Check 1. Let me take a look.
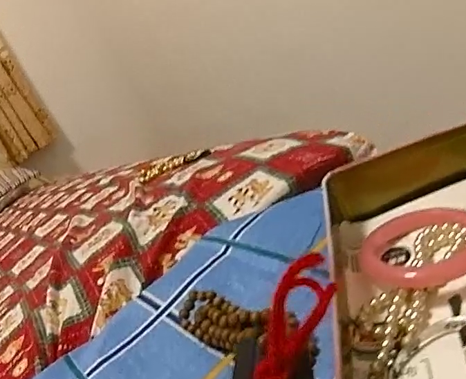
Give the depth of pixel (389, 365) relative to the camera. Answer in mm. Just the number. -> 168
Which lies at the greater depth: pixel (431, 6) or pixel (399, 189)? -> pixel (431, 6)
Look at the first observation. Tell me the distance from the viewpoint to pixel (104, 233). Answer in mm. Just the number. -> 548
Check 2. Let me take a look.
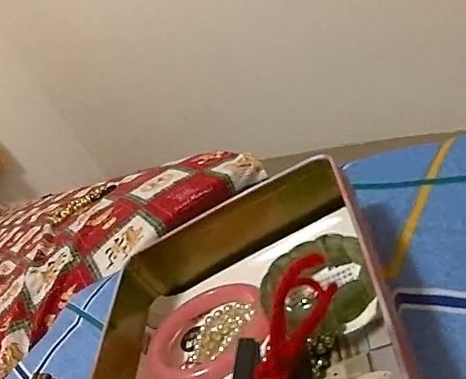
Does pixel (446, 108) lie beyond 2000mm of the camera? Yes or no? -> no
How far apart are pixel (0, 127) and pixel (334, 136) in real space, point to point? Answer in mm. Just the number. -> 1791
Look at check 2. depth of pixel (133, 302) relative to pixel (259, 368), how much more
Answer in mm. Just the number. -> 158
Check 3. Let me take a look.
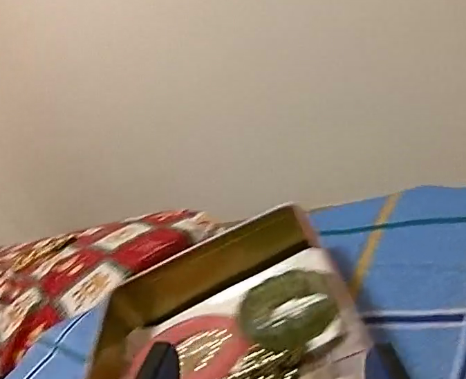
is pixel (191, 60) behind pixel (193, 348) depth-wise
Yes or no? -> yes
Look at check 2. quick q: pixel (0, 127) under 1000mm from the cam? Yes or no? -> no
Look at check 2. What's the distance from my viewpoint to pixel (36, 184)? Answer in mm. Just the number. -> 2266
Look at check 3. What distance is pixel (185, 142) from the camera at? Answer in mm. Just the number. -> 1575
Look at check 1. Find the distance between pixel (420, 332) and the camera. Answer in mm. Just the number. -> 182
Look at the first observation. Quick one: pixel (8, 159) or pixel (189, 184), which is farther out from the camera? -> pixel (8, 159)
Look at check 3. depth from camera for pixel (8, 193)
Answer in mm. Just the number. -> 2342
